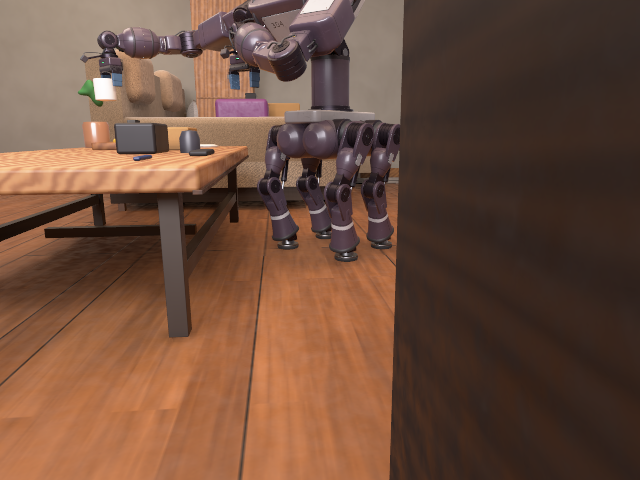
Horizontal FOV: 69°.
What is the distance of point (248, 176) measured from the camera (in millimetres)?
3120

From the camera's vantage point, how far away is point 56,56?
4.796 m

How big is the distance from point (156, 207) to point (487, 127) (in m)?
3.304

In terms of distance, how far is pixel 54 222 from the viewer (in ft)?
9.184

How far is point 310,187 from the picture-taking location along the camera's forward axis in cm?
217.6

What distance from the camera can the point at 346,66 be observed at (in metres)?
1.902

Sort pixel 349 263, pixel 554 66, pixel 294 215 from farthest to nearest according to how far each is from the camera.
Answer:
pixel 294 215 > pixel 349 263 > pixel 554 66

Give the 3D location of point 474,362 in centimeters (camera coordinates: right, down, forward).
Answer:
(11.4, 9.0, 34.5)

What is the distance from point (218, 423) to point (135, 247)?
4.960 feet

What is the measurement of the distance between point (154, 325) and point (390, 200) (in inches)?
102.76

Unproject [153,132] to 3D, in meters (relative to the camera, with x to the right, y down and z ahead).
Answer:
(-0.588, -0.380, 1.651)

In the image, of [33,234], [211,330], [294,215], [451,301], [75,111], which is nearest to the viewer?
[451,301]

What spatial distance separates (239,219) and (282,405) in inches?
80.91

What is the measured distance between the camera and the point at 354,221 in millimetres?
2767

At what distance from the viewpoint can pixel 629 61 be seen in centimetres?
18.6

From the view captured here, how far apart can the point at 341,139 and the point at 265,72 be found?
3.569 metres

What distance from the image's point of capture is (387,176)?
202.8 centimetres

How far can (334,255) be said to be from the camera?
199.7 cm

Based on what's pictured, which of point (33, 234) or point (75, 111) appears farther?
point (75, 111)

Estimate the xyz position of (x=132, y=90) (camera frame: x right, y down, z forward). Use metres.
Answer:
(-1.224, -0.976, 3.049)

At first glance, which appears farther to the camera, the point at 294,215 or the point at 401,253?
the point at 294,215

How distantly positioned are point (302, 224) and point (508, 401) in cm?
241.0

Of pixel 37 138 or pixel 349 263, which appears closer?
pixel 349 263
